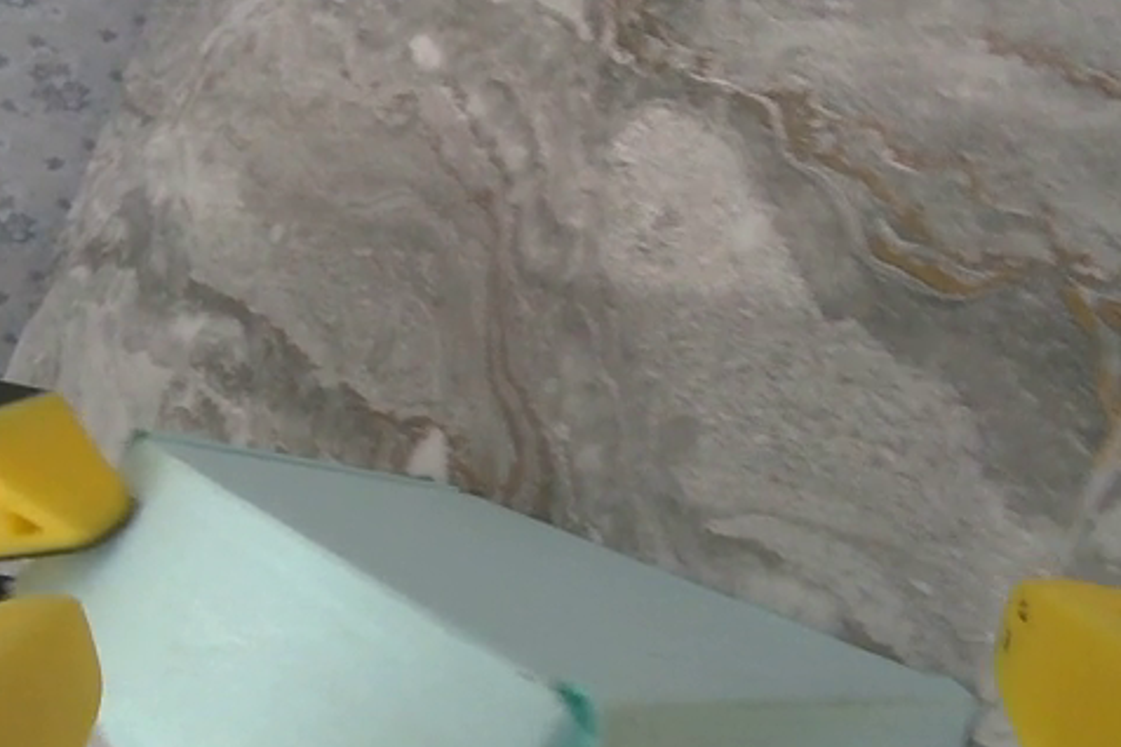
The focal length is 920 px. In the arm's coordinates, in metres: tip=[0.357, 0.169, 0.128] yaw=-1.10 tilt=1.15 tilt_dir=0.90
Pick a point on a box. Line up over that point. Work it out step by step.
Box: at (393, 661)
Where the gripper would land: (864, 690)
Offset right in the picture ≈ -0.028 m
Offset up in the picture ≈ 0.001 m
Picture right, in the arm's axes = (cos(yaw), sin(yaw)) = (cos(-1.10), sin(-1.10)) = (0.454, -0.891)
Picture up, in the arm's axes = (-sin(yaw), cos(yaw)) = (0.891, 0.454)
Move = offset right · picture right + offset up · picture up = -0.028 · (0.454, -0.891) + 0.001 · (0.891, 0.454) = (-0.012, 0.025) m
Goal = tip + move = (0.357, 0.169) + (-0.012, 0.025) = (0.345, 0.194) m
Distance to move = √((-0.012)² + 0.025²) = 0.028 m
Lined up already (within 0.02 m)? 0.028 ≥ 0.02, so no
